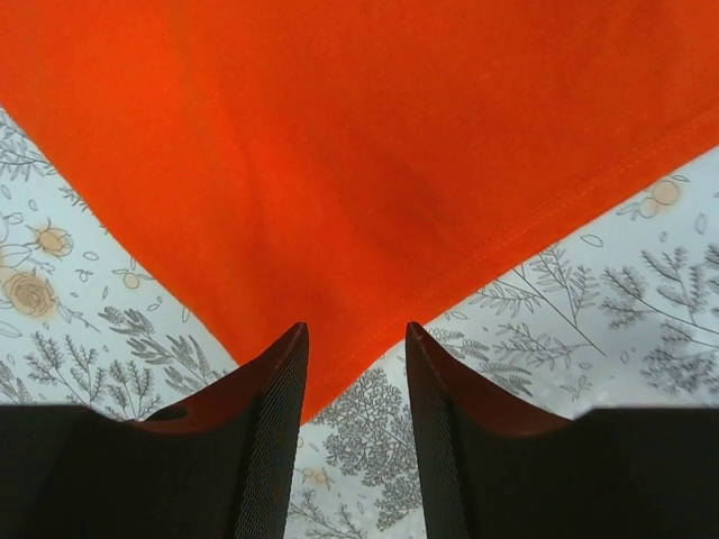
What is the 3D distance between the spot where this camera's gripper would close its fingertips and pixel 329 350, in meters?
0.102

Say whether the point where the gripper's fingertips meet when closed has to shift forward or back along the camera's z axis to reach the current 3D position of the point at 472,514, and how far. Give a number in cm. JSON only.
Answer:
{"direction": "back", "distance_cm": 8.4}

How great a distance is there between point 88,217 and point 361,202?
14.8 centimetres

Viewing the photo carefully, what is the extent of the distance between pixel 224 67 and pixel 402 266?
5.08 inches

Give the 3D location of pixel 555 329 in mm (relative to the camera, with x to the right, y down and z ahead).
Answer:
(104, 29, 234)

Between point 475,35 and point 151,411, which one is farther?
point 151,411

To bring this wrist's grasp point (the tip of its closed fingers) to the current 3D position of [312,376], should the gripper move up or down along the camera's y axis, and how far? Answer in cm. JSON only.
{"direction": "down", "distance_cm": 3.9}

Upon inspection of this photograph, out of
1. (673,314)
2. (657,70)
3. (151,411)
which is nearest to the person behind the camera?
(657,70)

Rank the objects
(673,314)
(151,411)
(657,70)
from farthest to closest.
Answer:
(151,411), (673,314), (657,70)

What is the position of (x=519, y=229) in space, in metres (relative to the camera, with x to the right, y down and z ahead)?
(0.079, -0.022, 0.219)

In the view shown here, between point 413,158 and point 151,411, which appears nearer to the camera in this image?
point 413,158

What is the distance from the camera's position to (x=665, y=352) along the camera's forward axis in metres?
0.233

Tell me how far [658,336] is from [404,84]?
0.606 ft

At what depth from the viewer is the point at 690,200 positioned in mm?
210

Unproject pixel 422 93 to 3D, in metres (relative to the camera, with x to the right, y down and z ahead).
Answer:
(0.029, -0.084, 0.203)

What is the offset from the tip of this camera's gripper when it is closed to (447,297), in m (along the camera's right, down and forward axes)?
(0.048, -0.007, 0.084)

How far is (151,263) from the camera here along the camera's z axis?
0.788 feet

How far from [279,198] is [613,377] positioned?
0.671 ft

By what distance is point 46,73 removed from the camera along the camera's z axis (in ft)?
0.701

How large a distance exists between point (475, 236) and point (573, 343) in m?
0.081

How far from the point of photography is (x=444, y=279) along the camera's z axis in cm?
23.0

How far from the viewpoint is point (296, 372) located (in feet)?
0.383

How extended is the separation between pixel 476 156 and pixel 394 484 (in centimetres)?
20.0

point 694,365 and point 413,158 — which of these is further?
point 694,365

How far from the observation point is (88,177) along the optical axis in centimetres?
22.8

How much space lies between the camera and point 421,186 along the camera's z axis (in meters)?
0.216

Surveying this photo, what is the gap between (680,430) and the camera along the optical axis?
0.033 meters
